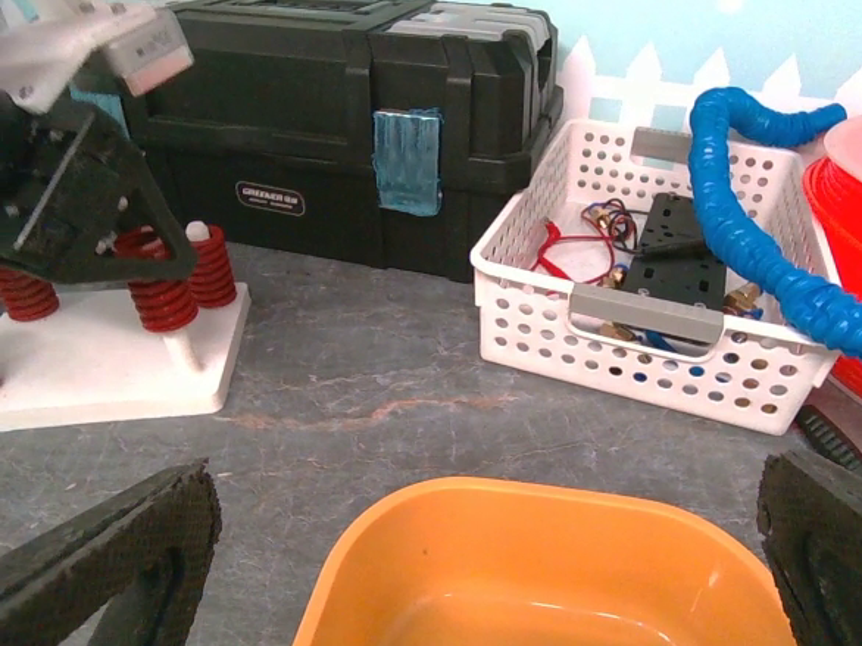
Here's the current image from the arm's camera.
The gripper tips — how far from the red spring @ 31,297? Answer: Approx. 15.6 inches.
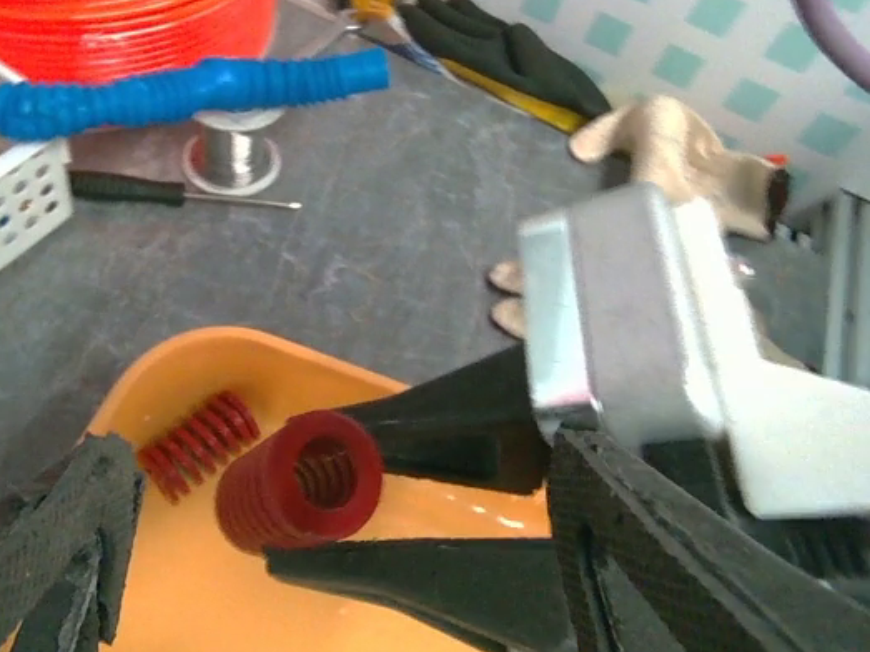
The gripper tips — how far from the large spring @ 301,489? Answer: Approx. 2.3 inches.
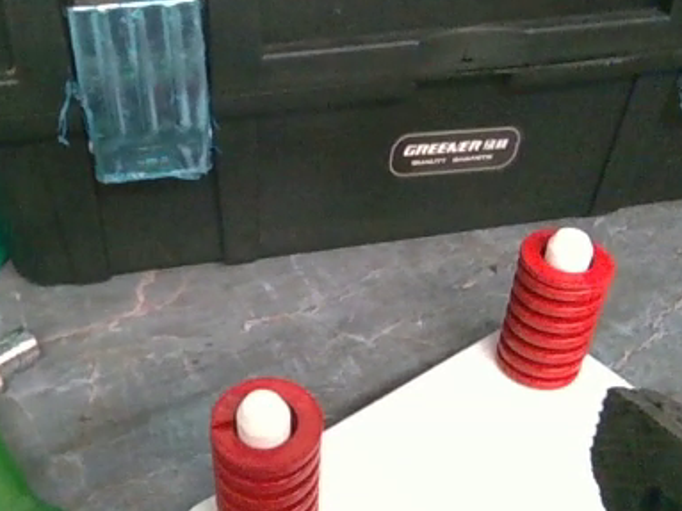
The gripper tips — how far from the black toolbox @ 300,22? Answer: Approx. 8.1 inches.
